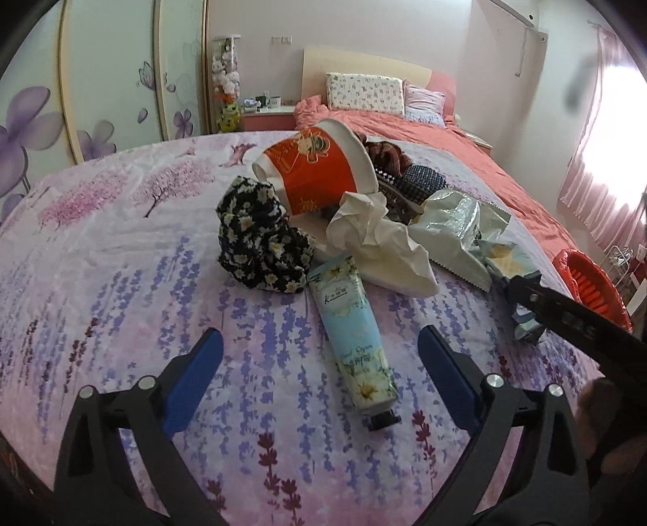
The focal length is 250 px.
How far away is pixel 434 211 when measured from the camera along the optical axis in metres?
0.23

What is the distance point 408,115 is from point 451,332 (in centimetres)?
213.5

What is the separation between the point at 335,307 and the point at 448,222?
0.14 meters

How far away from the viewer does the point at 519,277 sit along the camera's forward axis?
144mm

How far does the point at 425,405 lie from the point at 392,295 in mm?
83

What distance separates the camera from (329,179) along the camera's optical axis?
181 millimetres

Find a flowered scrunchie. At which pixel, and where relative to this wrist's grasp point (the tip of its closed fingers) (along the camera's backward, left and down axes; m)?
(259, 239), offset (-0.017, 0.038, -0.050)

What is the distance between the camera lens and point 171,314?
0.486ft

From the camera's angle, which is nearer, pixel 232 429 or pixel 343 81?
pixel 232 429

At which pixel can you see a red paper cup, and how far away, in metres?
[320,170], 0.179 metres

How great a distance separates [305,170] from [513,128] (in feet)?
11.03

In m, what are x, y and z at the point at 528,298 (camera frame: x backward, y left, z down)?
(-0.126, -0.140, 0.023)

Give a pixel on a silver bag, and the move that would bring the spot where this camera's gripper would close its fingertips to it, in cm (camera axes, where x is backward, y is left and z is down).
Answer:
(453, 227), offset (-7.1, -11.8, -6.8)

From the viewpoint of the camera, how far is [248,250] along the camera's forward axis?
5.82 inches

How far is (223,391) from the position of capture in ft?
0.39

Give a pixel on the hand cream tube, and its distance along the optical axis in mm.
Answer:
[352, 336], 134 mm

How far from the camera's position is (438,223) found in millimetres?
212

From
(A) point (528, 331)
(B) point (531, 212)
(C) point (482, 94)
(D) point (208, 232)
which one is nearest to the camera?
(A) point (528, 331)

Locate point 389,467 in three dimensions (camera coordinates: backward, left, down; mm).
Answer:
(-96, -35, 107)

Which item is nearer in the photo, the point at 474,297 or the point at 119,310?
the point at 119,310

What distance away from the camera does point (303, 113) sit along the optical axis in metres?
1.50
